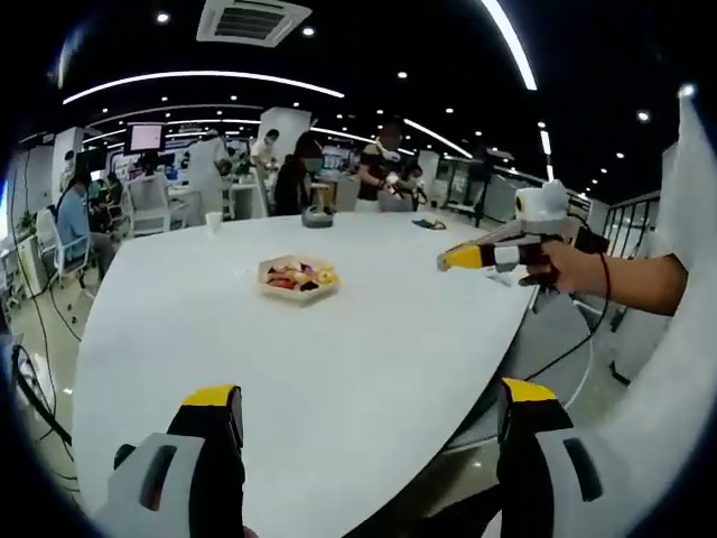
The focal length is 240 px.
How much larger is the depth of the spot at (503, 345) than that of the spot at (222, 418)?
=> ~0.38 metres
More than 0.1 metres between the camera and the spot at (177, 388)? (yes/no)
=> yes
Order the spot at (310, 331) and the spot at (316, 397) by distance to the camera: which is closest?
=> the spot at (316, 397)
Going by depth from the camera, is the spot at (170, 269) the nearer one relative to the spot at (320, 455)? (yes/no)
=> no
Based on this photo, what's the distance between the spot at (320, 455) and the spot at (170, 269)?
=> ~0.56 metres
